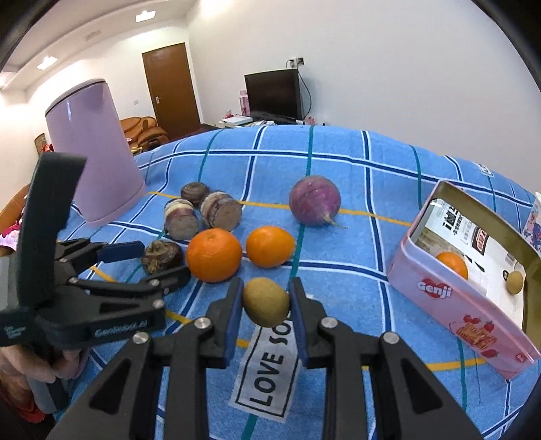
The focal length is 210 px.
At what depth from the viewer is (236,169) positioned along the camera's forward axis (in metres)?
0.28

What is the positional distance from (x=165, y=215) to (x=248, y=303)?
15.5cm

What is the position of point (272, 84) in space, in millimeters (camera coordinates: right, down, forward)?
(73, -1295, 1491)

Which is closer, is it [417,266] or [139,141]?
[417,266]

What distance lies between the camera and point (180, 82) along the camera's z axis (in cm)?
318.9

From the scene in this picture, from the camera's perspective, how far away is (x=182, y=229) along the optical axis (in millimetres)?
208

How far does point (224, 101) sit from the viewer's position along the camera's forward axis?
269.5 cm

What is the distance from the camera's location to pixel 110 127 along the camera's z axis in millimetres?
220

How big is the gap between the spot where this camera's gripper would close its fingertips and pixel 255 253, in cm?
4.5

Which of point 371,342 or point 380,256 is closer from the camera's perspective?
point 371,342

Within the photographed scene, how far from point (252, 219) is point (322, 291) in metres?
0.12

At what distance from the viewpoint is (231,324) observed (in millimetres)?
81

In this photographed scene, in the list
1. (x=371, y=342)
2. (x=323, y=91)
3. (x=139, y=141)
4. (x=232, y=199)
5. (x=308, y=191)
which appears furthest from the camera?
(x=139, y=141)

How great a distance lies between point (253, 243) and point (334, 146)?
18.3 centimetres

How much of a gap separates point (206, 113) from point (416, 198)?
4318mm

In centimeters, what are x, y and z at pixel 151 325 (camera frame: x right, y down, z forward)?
(-6.8, 5.6, 10.2)

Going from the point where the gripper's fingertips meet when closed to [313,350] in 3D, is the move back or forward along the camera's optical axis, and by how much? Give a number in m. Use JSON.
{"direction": "back", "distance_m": 0.063}

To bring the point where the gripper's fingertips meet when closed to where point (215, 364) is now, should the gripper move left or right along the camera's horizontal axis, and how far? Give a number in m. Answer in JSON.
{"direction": "left", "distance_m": 0.019}

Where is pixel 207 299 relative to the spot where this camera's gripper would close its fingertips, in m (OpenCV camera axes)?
(-0.048, 0.019, 0.029)

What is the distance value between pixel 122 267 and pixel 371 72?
1.50 metres

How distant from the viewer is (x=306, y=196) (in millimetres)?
186

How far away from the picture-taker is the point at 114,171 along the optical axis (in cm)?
25.1

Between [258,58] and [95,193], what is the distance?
2259 millimetres

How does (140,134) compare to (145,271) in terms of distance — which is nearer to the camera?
(145,271)

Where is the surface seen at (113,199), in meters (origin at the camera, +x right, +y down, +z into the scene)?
(-0.238, -0.051, 0.261)

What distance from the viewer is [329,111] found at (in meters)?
1.35

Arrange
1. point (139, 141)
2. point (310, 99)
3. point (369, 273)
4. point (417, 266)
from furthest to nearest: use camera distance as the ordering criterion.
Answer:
point (139, 141) > point (310, 99) > point (369, 273) > point (417, 266)
